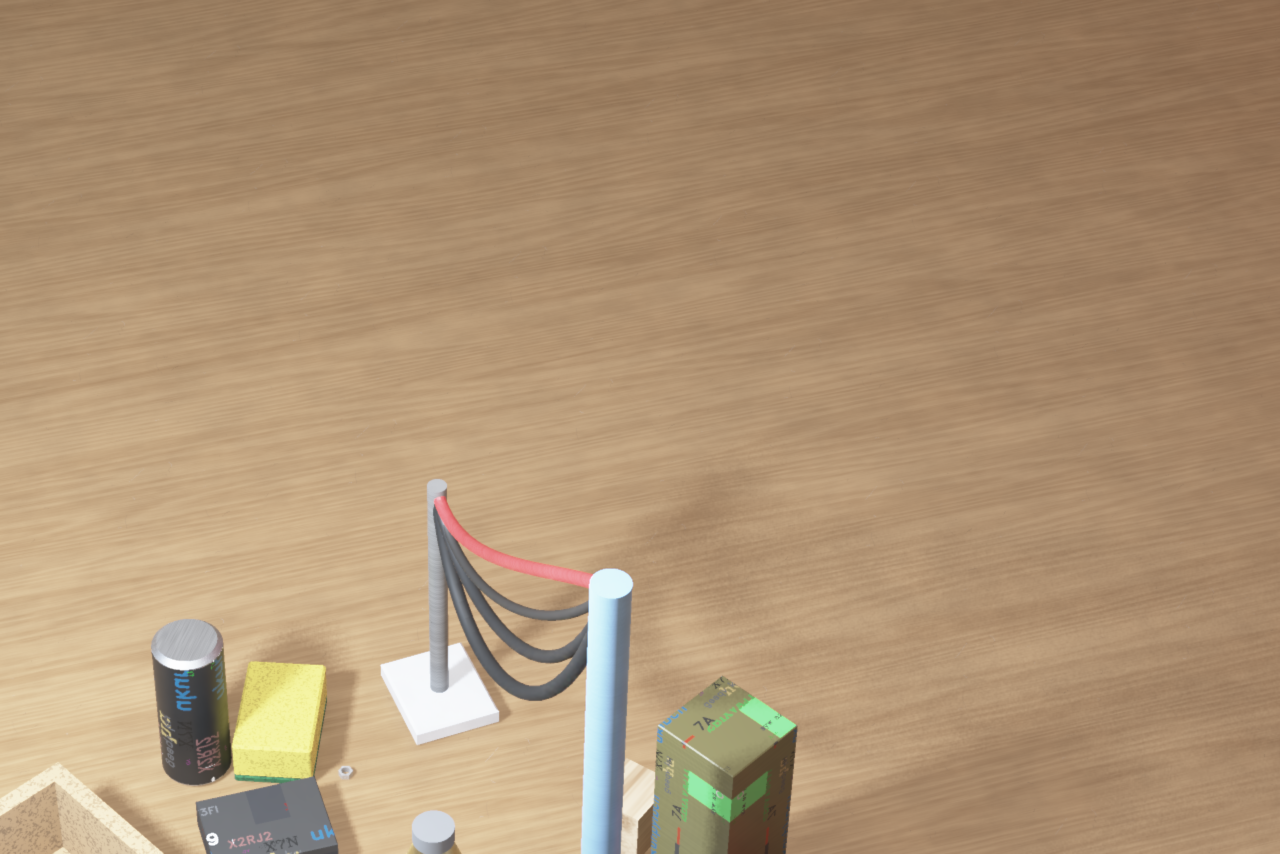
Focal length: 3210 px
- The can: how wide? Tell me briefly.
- Somewhere near 0.05m.
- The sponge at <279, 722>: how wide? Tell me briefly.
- Somewhere near 0.06m.
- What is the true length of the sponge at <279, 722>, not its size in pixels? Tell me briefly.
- Looks like 0.10m.
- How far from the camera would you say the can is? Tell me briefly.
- Somewhere near 2.38m.
